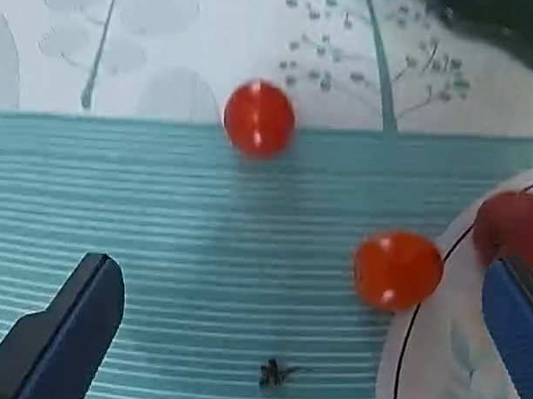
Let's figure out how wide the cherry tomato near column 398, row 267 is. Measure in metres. The cherry tomato near column 398, row 267: about 0.030 m.
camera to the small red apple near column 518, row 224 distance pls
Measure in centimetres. That's 17.1 cm.
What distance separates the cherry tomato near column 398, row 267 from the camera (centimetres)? 16.6 cm or so.
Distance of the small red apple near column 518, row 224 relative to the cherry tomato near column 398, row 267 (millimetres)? approx 46 mm
